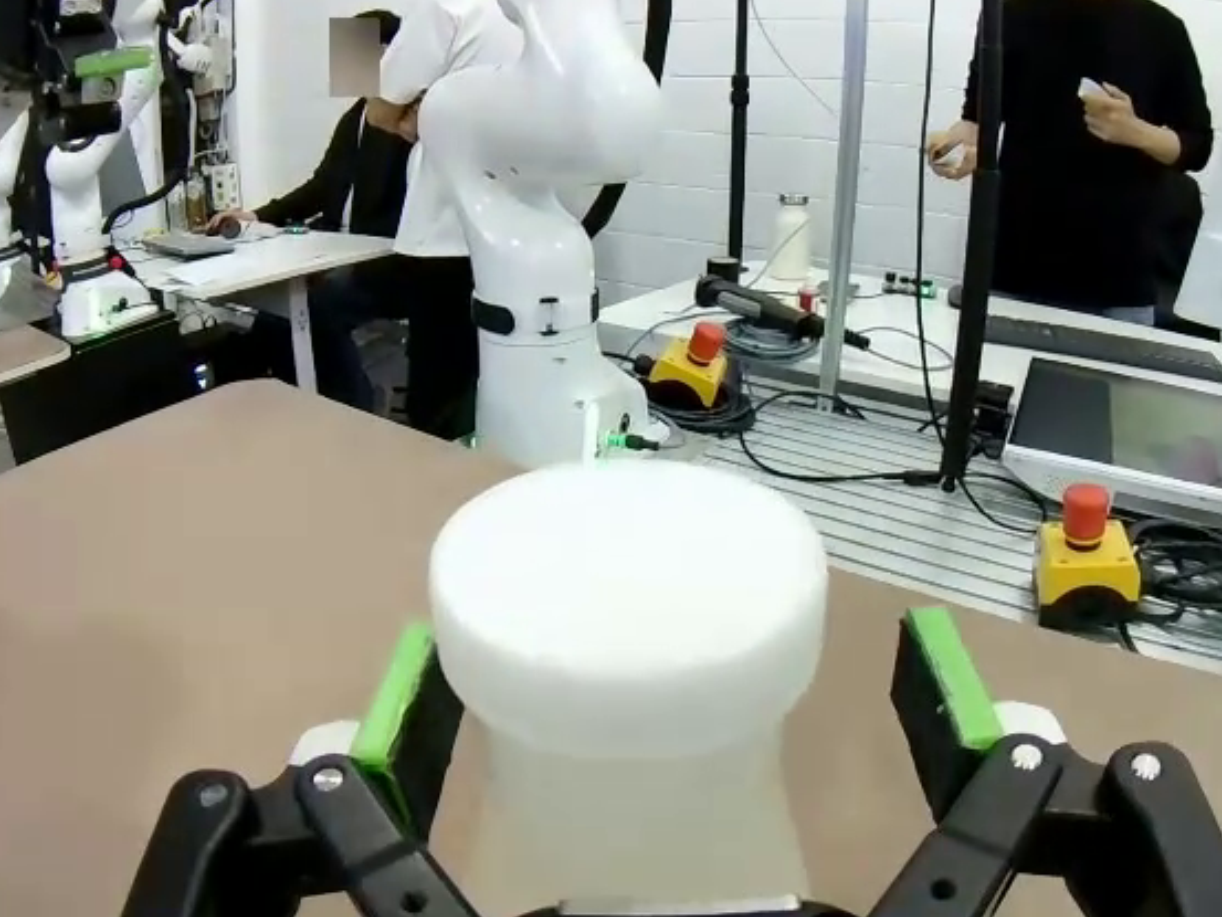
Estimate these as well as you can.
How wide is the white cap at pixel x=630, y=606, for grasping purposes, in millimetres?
Approx. 46 millimetres.
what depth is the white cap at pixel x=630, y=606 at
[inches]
Approx. 3.5 inches.
